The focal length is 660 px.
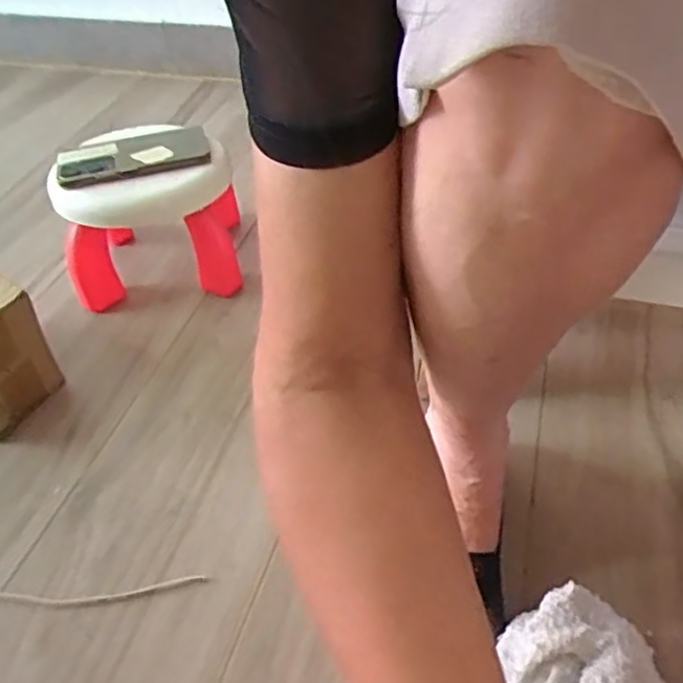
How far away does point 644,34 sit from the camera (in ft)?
0.490

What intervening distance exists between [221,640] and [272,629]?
0.039 meters

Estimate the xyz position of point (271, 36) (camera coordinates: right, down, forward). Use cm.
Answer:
(-2.4, -10.4, 22.6)

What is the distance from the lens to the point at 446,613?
26.7 centimetres

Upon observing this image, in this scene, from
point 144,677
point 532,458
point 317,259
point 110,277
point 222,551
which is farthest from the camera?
point 110,277

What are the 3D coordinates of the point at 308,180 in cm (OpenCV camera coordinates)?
(-1.2, -5.8, 24.1)

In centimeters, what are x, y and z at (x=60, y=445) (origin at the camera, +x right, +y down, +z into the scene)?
(-27.3, 10.1, 64.4)

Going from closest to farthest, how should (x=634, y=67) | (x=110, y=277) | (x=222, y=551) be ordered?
(x=634, y=67), (x=222, y=551), (x=110, y=277)

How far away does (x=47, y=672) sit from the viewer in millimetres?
488

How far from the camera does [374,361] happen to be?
0.977ft

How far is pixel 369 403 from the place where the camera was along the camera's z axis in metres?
0.295

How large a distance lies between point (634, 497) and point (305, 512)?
0.409m

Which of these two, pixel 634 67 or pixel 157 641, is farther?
pixel 157 641

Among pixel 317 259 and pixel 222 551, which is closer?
pixel 317 259

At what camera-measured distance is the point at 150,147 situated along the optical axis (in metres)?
0.733

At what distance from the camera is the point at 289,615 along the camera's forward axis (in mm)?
507

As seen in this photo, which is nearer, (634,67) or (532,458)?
(634,67)

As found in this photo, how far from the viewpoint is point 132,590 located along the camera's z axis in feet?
1.737

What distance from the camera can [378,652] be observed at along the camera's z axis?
0.821 feet

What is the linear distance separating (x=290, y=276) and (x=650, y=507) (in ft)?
1.462

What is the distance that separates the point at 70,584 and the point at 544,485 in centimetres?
40.7

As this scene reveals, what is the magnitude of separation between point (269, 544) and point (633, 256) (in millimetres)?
395

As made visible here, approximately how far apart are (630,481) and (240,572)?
1.143 ft
